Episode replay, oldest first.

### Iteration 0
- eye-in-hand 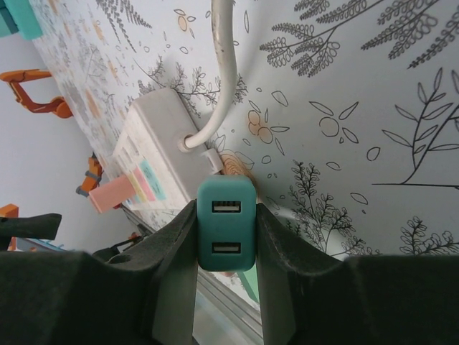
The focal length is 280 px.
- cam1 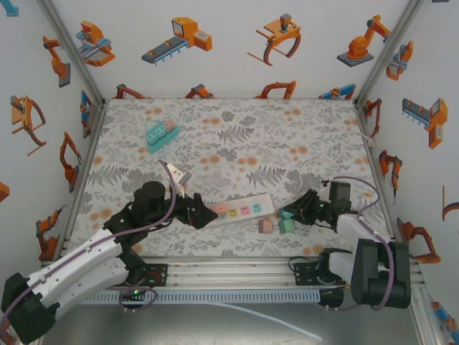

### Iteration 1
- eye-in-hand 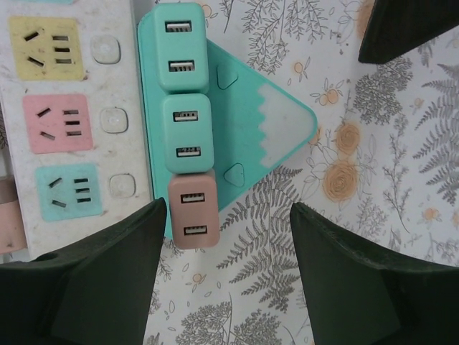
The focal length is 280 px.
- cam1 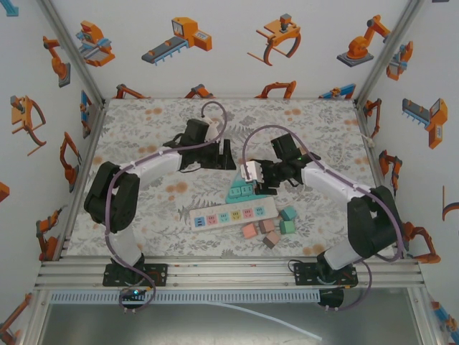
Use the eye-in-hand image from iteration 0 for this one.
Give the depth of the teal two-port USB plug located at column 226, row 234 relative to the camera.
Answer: 121 mm from the camera.
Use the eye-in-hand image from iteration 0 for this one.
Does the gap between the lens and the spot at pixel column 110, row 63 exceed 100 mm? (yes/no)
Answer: Yes
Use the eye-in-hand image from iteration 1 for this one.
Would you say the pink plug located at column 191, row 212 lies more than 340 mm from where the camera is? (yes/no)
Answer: No
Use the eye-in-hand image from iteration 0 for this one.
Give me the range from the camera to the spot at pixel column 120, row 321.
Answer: The spot at pixel column 120, row 321 sits about 44 mm away.
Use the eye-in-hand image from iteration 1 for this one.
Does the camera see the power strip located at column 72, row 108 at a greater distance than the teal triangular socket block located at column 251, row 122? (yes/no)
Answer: No
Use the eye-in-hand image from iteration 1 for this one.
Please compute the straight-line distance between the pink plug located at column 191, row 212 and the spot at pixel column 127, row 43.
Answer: Around 111 mm, point to point.
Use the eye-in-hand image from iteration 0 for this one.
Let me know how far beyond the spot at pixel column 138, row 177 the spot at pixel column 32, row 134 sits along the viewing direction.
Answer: Looks like 493 mm.
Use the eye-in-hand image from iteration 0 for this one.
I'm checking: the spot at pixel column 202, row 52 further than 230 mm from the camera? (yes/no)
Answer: No
